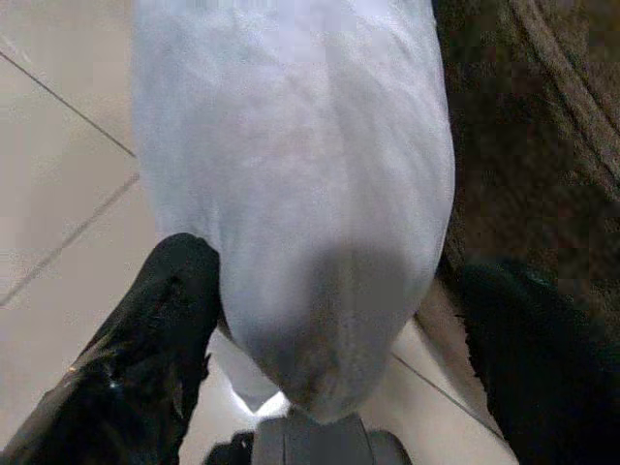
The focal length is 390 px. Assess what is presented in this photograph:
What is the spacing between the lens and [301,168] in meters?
0.072

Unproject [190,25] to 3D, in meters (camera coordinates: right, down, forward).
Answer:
(-0.029, -0.048, 0.092)

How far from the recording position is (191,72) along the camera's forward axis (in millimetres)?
90

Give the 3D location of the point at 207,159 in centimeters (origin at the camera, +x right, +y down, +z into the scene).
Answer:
(-2.2, -1.5, 8.3)

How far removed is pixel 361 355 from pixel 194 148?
2.20 inches

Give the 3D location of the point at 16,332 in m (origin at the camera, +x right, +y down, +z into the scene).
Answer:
(-0.335, 0.117, 0.445)

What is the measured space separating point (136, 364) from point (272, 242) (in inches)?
1.14

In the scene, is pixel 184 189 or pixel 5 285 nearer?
pixel 184 189

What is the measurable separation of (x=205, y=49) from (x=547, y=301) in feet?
0.291

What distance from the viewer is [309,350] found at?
70 mm

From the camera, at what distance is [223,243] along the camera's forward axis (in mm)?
78

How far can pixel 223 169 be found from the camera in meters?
0.079

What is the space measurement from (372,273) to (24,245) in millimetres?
550

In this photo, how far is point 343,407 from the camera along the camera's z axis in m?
0.075

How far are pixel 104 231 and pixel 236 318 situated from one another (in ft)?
1.577

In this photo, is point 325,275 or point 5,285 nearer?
point 325,275

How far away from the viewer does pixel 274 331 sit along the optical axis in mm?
71

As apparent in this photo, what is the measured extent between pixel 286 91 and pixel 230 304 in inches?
1.73

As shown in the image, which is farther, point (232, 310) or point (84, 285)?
point (84, 285)

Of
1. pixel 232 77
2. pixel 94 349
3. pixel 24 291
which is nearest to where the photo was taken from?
pixel 94 349

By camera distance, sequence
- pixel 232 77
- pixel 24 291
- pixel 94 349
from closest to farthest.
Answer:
pixel 94 349 < pixel 232 77 < pixel 24 291

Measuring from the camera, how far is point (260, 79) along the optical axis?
0.266 feet

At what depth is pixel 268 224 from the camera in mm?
71
